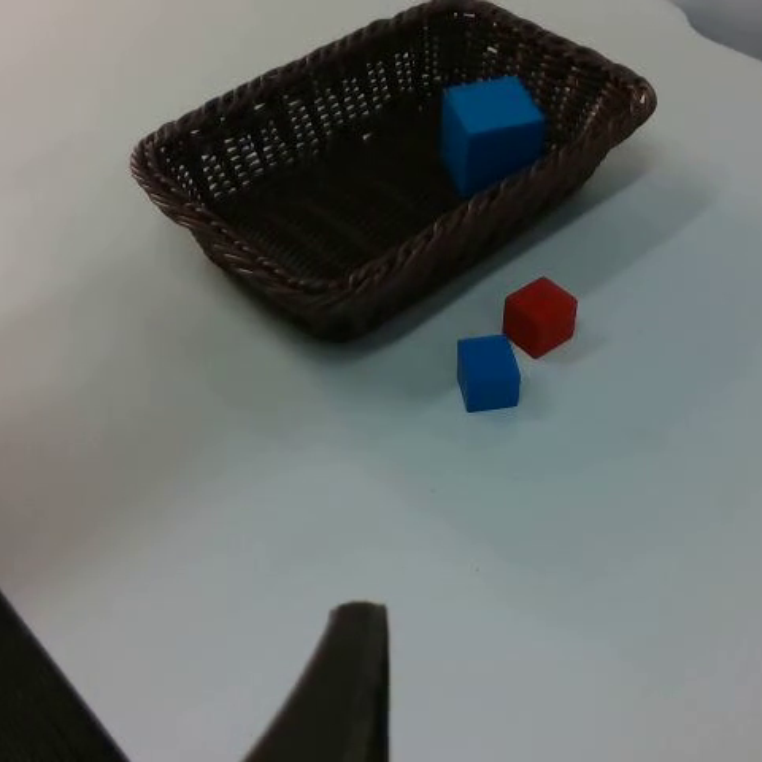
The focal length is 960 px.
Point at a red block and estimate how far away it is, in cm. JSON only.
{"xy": [542, 315], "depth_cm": 53.5}
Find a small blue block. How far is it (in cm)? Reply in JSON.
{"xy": [488, 372], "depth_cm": 51.0}
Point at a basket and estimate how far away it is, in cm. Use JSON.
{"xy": [330, 299], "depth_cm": 49.3}
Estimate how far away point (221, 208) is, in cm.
62.0
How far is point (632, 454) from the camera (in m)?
0.503
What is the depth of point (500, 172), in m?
0.614
